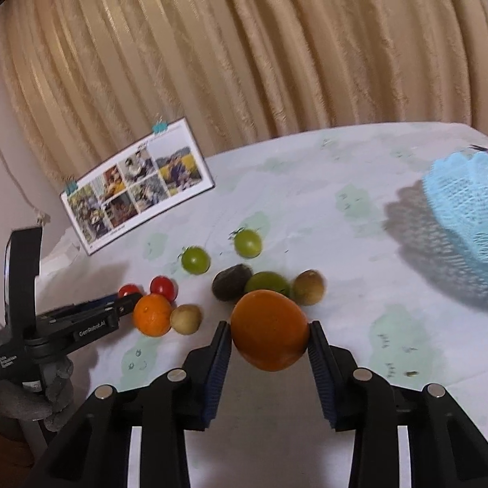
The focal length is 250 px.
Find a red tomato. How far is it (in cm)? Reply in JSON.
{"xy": [163, 284], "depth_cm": 23.4}
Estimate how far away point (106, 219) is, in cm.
39.1
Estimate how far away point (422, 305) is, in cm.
16.5
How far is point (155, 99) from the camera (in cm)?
64.0
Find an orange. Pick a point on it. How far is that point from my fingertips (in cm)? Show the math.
Where the fingertips would meet: at (269, 334), depth ≈ 12.9 cm
Orange: at (268, 325), depth ≈ 10.9 cm
Ahead = object depth - fingertip depth = 10.9 - 12.9 = -2.0 cm
Right of the fingertips ≈ 0.0 cm
Down from the fingertips ≈ -1.0 cm
Total distance = √(ahead² + right² + down²) = √((-2.0)² + 0.0² + (-1.0)²) = 2.2 cm
